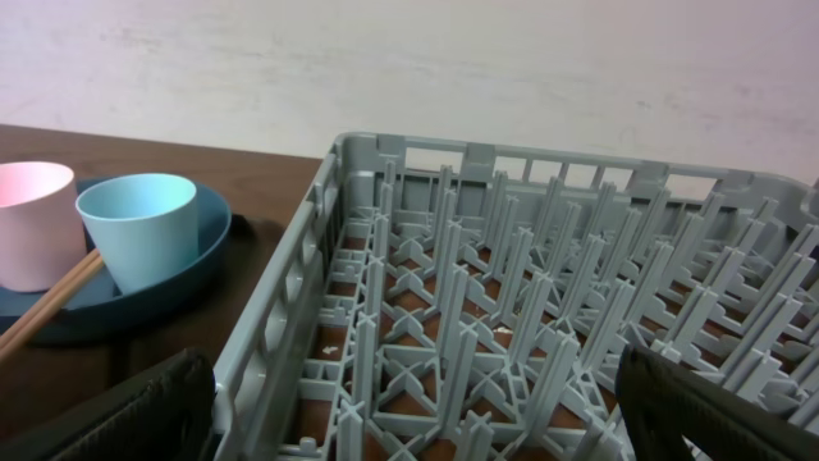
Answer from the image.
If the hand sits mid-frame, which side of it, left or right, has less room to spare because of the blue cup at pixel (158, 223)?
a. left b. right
a
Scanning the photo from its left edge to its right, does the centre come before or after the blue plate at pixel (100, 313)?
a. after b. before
a
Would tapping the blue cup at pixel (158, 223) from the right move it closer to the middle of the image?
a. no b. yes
a
